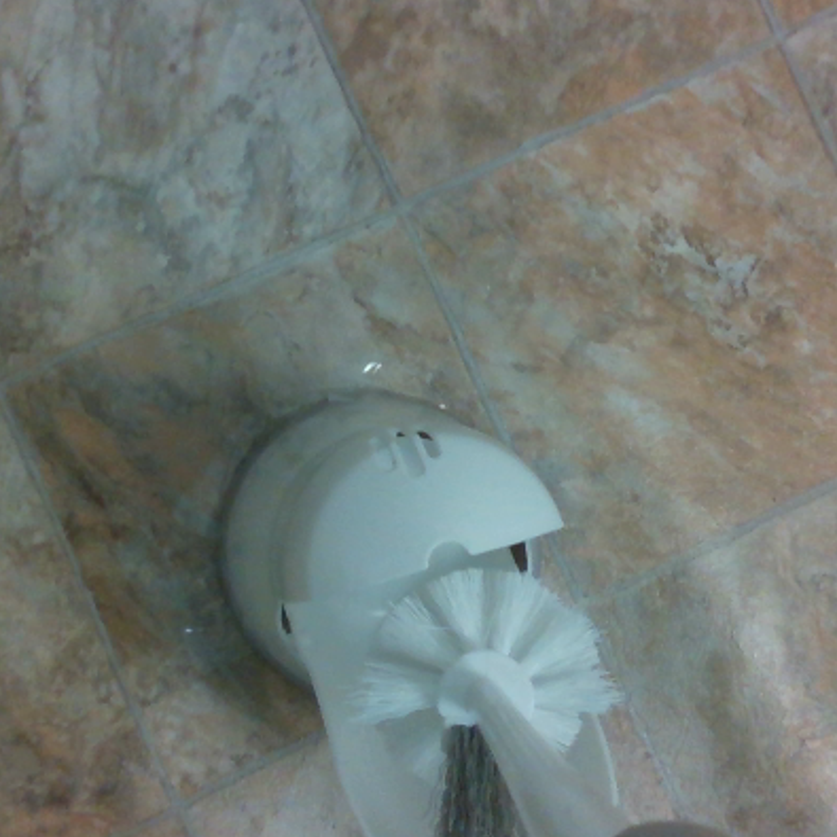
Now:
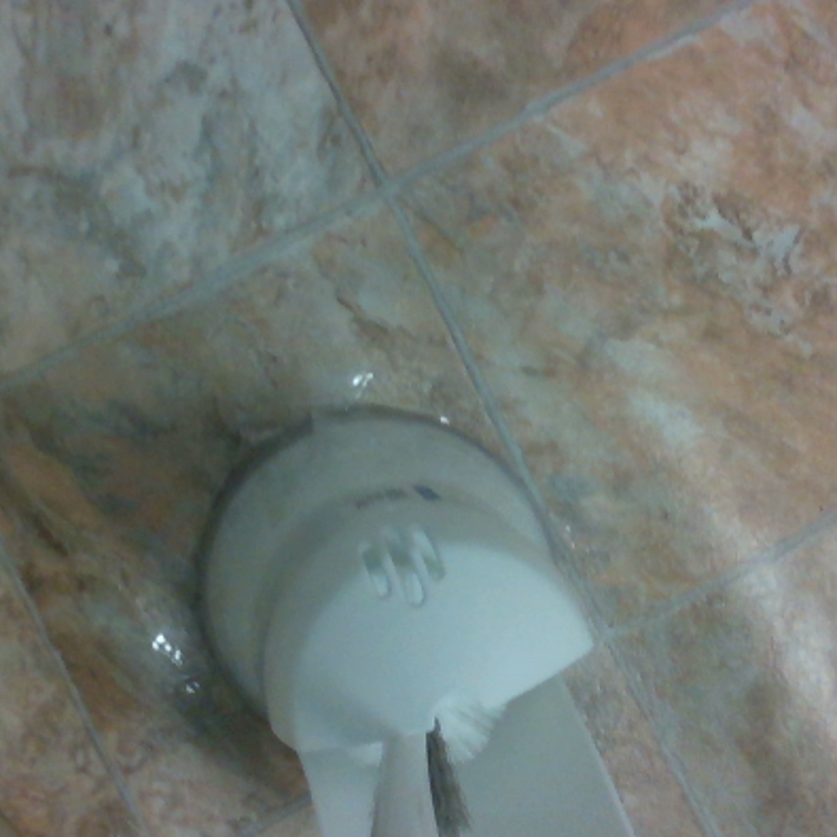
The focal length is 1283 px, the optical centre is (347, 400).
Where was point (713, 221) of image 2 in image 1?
[680, 248]
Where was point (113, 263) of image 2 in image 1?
[163, 259]
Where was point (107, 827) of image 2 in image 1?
[122, 754]
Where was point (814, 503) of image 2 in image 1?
[770, 499]
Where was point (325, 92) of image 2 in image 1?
[352, 125]
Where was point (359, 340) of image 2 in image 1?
[371, 334]
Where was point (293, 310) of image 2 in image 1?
[315, 305]
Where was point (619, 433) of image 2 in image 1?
[597, 427]
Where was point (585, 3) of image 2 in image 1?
[572, 61]
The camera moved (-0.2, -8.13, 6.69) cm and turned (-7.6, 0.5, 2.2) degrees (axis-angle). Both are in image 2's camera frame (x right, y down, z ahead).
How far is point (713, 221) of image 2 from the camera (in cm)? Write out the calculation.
Match in image 1: (680, 248)
Lens distortion: small
Corrected for the turn = (680, 248) rotated by (7.6, -0.5, -2.2) degrees = (667, 59)
Shift in y = 59 - 221 = -162 px
Pixels from centre = 59 - 400 = -341 px
Depth = (focal length × move down - pixels from centre × move ahead) / shift = (1283 × (-8.13) - (-341) × 6.69) / (-162) = (-10430.79 - (-2281.29)) / (-162) = -8149.5 / (-162) = 50.3 cm
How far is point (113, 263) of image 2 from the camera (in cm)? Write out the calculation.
Match in image 1: (163, 259)
Lens distortion: small
Corrected for the turn = (163, 259) rotated by (7.6, -0.5, -2.2) degrees = (138, 91)
Shift in y = 91 - 263 = -172 px
Pixels from centre = 91 - 400 = -309 px
Depth = (focal length × move down - pixels from centre × move ahead) / shift = (1283 × (-8.13) - (-309) × 6.69) / (-172) = (-10430.79 - (-2067.21)) / (-172) = -8363.58 / (-172) = 48.6 cm
